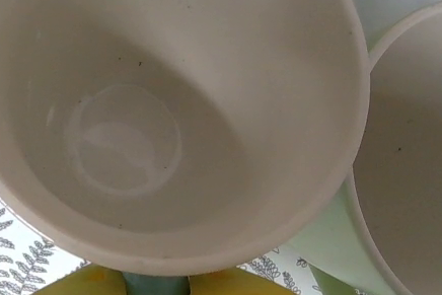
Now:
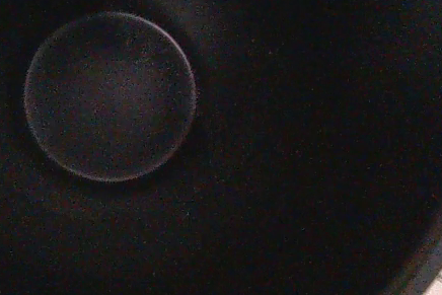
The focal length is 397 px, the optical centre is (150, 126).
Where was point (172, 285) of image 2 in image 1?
on the gripper
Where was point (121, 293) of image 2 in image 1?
on the gripper
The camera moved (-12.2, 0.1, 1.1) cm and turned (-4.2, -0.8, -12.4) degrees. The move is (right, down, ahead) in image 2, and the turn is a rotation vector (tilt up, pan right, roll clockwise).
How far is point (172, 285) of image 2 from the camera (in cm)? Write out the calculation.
Same point in image 1: it moves with the camera, so can't triangulate
Estimated depth ≈ 7.4 cm
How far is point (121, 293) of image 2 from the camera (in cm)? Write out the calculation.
Same point in image 1: it moves with the camera, so can't triangulate
Estimated depth ≈ 7.2 cm
